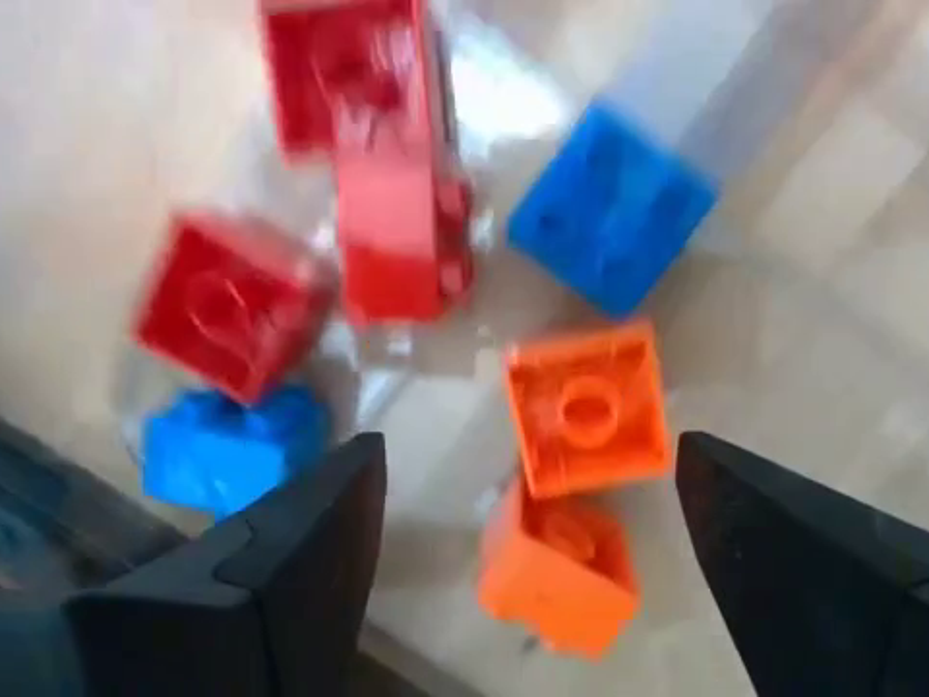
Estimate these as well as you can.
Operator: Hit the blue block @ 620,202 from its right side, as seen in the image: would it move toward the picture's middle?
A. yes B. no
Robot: A.
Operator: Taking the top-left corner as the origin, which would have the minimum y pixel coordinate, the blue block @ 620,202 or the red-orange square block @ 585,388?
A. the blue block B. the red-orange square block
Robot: A.
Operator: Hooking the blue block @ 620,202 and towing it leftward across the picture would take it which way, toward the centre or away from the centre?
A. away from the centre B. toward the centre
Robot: B.
